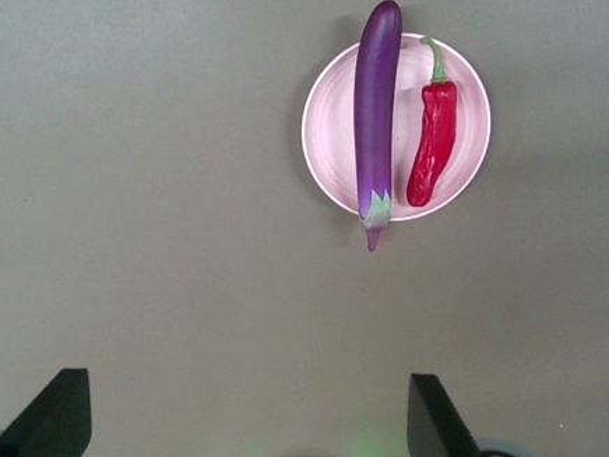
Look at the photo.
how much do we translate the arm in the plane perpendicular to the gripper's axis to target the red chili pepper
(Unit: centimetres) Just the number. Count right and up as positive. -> 16, 13
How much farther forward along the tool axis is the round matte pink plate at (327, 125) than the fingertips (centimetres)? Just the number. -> 43
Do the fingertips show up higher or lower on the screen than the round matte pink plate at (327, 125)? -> lower
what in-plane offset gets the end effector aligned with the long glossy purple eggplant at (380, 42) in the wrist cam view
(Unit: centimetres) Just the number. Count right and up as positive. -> 10, 18
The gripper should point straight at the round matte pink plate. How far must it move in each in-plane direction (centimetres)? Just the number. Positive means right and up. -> 6, 11
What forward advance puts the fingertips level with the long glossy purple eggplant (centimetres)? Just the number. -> 36
